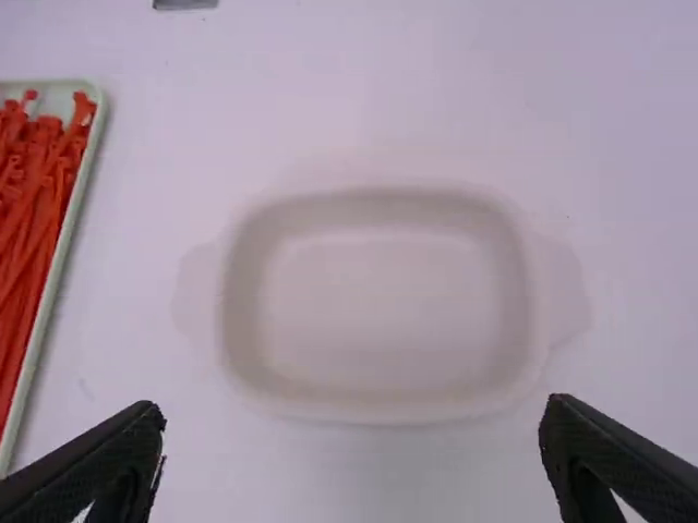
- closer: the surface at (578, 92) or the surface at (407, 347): surface at (407, 347)
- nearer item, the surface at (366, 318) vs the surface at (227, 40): surface at (366, 318)
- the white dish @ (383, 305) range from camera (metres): 0.28
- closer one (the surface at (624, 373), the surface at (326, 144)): surface at (624, 373)
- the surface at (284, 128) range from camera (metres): 0.34
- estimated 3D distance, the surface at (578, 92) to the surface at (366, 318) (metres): 0.24
